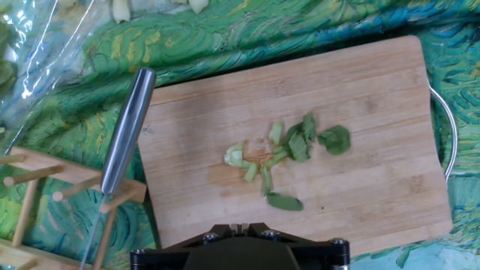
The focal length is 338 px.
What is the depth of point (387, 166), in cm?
39.4
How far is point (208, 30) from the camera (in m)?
0.395
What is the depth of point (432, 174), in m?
0.397
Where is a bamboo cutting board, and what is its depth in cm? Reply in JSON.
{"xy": [360, 89], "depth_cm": 38.7}
